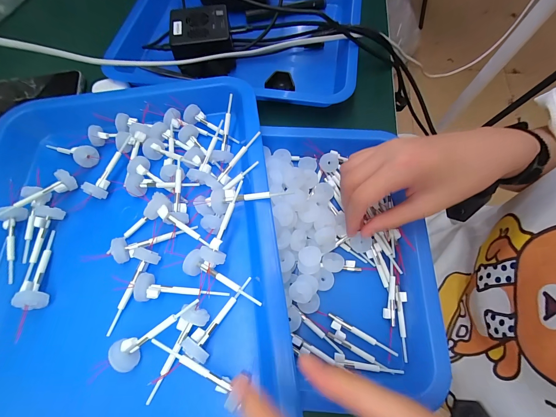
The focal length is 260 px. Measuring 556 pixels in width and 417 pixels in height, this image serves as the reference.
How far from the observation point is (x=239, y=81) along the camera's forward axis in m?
0.270

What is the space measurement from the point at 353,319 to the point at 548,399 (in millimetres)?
166

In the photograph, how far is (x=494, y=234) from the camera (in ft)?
0.999

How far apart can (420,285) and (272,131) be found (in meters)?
0.215

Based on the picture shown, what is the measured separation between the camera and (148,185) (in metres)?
0.239

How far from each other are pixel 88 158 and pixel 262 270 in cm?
20.7

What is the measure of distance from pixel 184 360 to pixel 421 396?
17.7 centimetres

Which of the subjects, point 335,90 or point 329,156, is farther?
point 335,90

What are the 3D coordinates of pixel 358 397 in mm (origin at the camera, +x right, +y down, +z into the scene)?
(41, 96, 133)

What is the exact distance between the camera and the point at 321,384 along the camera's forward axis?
138 millimetres

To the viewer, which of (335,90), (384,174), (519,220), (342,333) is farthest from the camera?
(335,90)

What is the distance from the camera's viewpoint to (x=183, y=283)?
0.213 m

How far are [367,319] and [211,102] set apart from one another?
0.886ft

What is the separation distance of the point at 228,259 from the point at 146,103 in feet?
0.613

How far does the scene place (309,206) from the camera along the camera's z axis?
252 mm

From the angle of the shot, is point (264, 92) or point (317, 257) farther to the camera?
point (264, 92)

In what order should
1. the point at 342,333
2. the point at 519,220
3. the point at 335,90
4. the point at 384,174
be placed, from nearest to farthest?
the point at 384,174
the point at 342,333
the point at 519,220
the point at 335,90

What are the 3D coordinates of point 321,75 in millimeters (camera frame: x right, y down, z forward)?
(68, -208, 406)

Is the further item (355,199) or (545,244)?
(545,244)

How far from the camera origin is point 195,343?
18.0 cm

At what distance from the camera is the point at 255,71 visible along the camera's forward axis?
376mm

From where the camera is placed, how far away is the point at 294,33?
38.6 centimetres

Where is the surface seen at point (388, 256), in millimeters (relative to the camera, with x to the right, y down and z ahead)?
(109, 47, 255)
